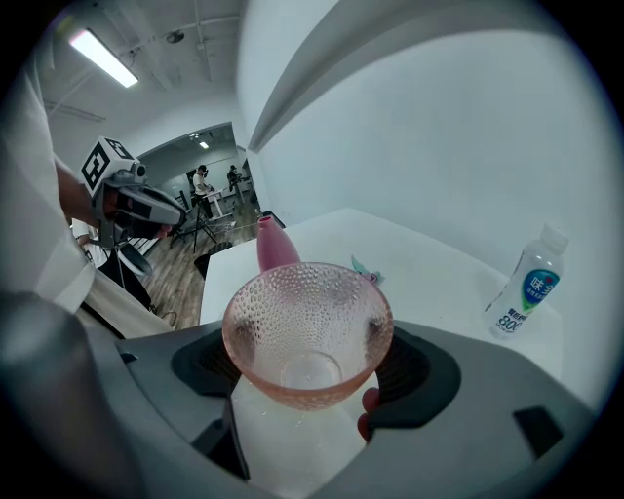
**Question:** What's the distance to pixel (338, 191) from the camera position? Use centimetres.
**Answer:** The depth is 78.0 centimetres.

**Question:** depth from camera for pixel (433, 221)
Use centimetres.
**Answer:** Looks like 37.1 centimetres.

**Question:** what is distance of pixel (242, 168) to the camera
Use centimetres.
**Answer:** Looks like 455.4 centimetres.

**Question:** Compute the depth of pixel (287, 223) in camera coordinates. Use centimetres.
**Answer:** Maybe 228.7 centimetres.

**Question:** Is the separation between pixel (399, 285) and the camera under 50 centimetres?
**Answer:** Yes

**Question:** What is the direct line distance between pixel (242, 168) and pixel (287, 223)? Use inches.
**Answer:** About 151.6 inches apart.

